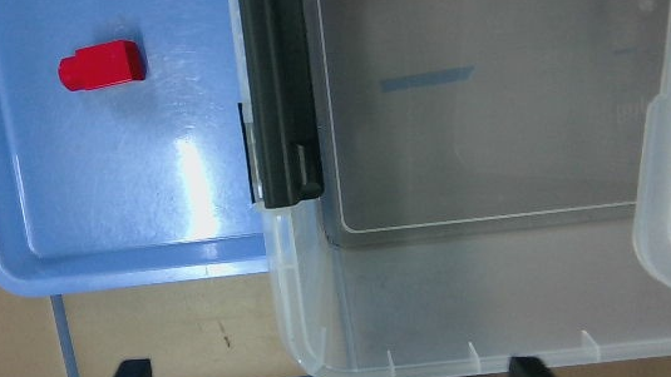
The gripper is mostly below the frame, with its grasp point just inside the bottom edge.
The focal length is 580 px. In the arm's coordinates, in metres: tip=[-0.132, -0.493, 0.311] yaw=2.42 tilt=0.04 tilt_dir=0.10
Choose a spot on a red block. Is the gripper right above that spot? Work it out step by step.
Red block: pixel (108, 64)
Where the gripper would land: (315, 173)
Error right in the image ~ -0.156 m
Error up in the image ~ 0.088 m
Image right, in the arm's axes = (cos(yaw), sin(yaw)) = (cos(2.42), sin(2.42)) = (-0.751, 0.661)
Image up, in the arm's axes = (-sin(yaw), cos(yaw)) = (-0.661, -0.751)
Move = error right * image right + error up * image up = -0.156 * (-0.751, 0.661) + 0.088 * (-0.661, -0.751) = (0.059, -0.169) m
New position = tip + move = (-0.132, -0.493) + (0.059, -0.169) = (-0.073, -0.662) m
Distance to move = sqrt(0.059**2 + (-0.169)**2) = 0.179 m
Lined up (within 0.02 m)? 0.179 >= 0.02, so no
